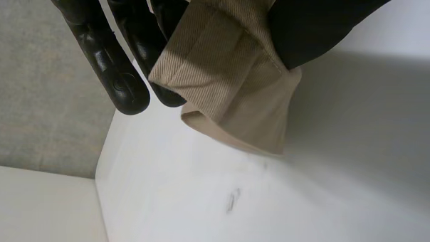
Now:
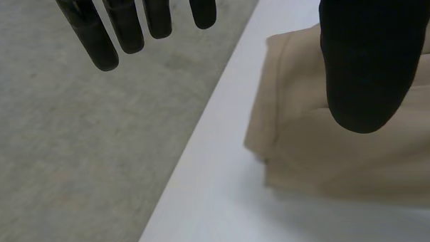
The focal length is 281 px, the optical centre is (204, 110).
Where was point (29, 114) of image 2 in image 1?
[11, 5]
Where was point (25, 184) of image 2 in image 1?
[24, 62]
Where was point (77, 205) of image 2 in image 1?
[68, 75]
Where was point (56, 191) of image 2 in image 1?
[49, 66]
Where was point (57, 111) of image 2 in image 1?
[33, 2]
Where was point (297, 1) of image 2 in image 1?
out of view
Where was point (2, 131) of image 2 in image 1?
out of view
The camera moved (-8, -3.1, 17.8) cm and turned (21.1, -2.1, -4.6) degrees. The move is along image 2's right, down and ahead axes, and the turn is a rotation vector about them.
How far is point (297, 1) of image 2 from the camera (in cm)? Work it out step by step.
In image 1: out of view, so can't triangulate
Depth by eye ≈ 50.9 cm
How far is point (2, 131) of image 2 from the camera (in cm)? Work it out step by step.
In image 1: out of view, so can't triangulate
Depth by eye ≈ 47.8 cm
